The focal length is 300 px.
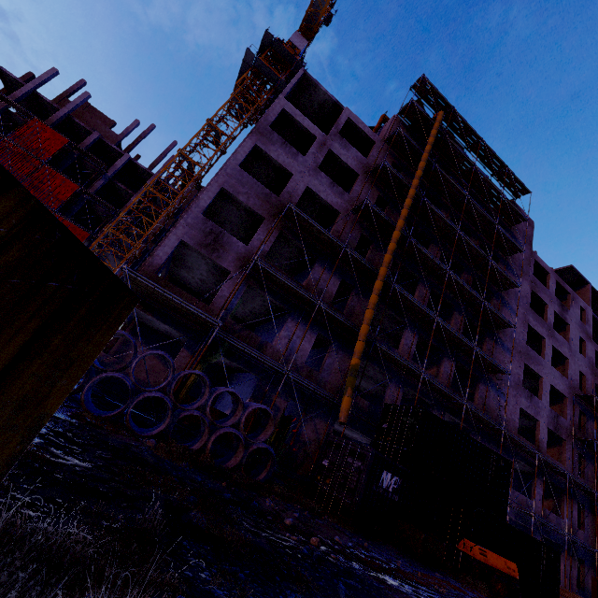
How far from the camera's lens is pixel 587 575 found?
23531mm

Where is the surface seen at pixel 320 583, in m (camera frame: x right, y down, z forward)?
(0.31, 4.24, 4.45)

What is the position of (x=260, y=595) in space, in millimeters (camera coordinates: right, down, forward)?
(-439, 3356, 3383)

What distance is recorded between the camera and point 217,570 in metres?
3.38

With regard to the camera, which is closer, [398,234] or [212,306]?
[212,306]

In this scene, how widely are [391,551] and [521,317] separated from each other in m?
25.9

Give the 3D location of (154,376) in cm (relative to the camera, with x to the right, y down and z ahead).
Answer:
(-971, 518, 2011)

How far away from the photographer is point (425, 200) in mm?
21859

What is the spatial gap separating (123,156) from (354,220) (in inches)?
1331

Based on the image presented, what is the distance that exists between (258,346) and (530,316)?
27091mm

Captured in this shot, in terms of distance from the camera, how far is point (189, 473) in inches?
278

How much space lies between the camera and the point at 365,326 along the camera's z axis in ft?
51.3

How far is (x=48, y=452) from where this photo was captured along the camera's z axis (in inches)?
178

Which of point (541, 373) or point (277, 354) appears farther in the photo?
point (541, 373)

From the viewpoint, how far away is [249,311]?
21.4 metres

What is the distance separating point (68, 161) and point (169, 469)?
42244mm

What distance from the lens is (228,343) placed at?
565 inches

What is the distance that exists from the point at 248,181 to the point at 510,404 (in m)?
25.9

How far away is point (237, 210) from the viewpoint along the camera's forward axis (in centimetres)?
1873

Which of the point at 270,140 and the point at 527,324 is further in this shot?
the point at 527,324

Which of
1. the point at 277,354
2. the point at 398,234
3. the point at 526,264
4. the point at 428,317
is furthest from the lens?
the point at 526,264

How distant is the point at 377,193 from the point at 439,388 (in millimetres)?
14237

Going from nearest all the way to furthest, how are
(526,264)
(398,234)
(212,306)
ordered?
(212,306) < (398,234) < (526,264)
